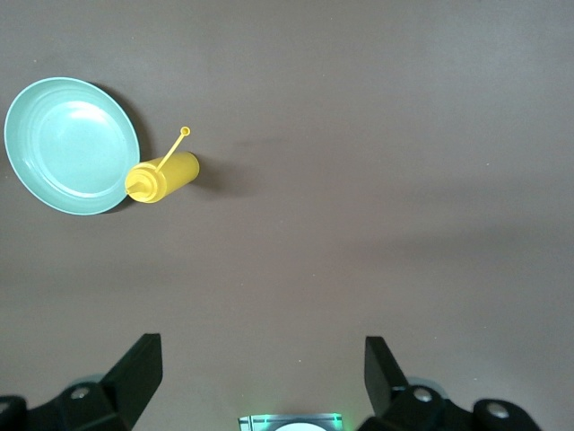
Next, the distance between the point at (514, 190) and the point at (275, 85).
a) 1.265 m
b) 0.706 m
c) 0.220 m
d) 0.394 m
d) 0.394 m
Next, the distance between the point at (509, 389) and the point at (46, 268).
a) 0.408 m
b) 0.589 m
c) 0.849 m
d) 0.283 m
c) 0.849 m
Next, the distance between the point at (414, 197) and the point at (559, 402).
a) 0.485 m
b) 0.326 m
a) 0.485 m
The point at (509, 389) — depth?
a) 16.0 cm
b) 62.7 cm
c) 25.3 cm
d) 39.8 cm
b) 62.7 cm
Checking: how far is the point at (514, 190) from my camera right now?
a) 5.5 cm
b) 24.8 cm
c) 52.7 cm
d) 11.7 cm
c) 52.7 cm
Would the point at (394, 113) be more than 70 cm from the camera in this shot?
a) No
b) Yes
a) No
